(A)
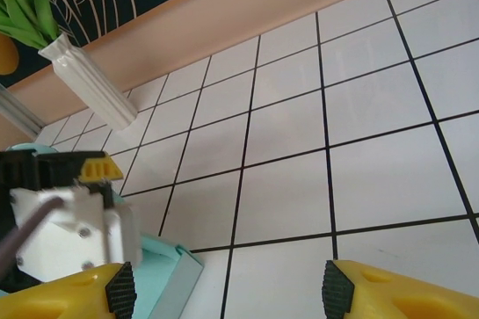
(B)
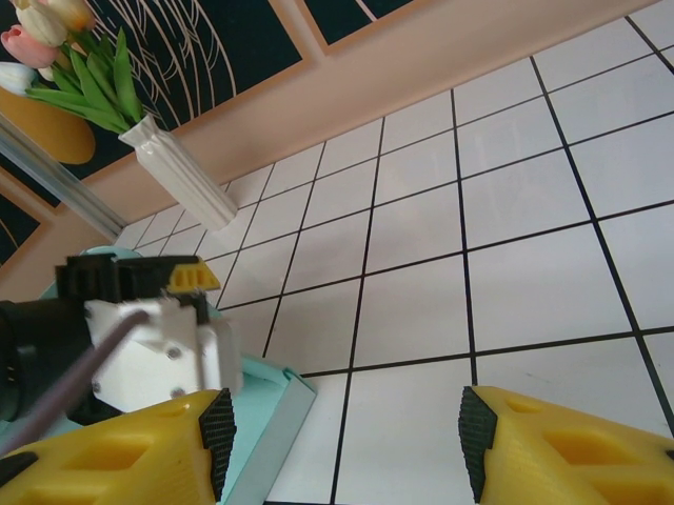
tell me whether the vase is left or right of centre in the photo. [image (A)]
Left
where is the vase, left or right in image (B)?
Left
